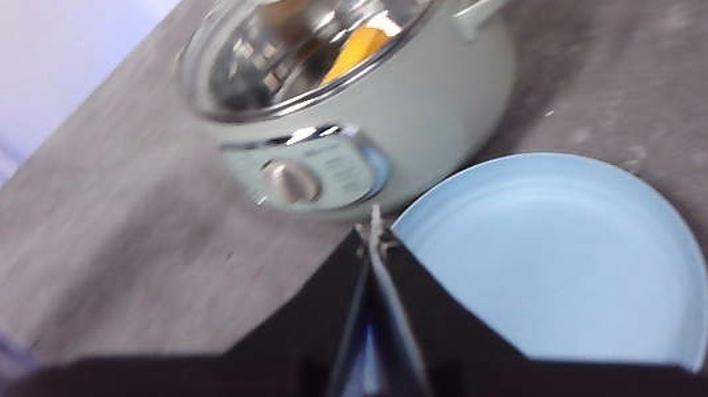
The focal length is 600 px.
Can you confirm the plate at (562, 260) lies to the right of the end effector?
yes
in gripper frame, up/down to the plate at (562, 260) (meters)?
down by 0.138 meters
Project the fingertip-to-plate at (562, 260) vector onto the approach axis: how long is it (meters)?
roughly 0.196 meters
